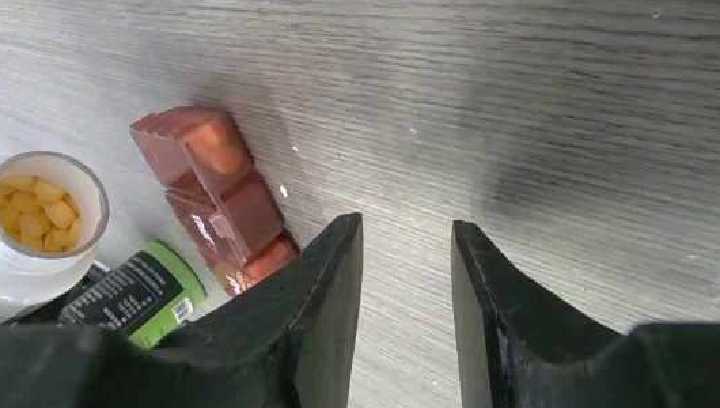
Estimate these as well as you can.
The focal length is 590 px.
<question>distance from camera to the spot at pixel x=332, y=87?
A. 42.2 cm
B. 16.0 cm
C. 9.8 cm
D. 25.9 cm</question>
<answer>B</answer>
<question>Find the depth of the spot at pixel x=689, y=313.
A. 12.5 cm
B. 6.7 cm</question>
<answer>A</answer>
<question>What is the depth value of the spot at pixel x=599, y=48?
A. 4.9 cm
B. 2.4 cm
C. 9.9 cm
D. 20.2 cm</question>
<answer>C</answer>
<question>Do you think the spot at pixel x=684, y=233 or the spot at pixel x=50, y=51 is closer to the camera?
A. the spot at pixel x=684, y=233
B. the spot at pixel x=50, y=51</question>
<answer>A</answer>
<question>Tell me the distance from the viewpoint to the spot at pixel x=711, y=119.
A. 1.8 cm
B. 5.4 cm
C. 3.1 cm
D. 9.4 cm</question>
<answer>D</answer>
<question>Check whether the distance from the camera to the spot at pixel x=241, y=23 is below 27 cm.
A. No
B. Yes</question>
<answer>B</answer>
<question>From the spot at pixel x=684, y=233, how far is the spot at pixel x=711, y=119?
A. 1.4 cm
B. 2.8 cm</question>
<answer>B</answer>
